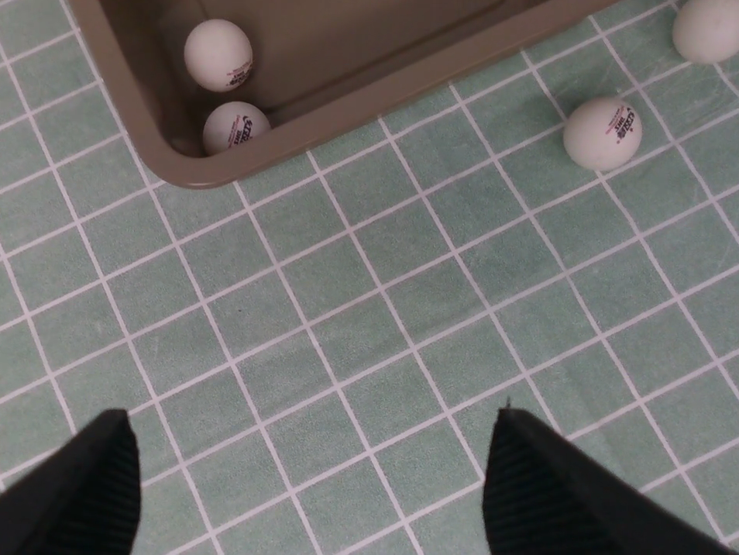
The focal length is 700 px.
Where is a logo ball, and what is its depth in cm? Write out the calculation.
Pixel: (603, 132)
Edges: (584, 104), (621, 164)
Size in pixels = sqrt((621 - 584)**2 + (164 - 104)**2) = 70 px
Actual size ~ 3.9 cm
Depth = focal length * actual size / size in pixels = 700 * 3.9 / 70 = 39.0 cm
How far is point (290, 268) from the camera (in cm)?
41.0
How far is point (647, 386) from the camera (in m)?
0.383
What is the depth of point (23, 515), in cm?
8.3
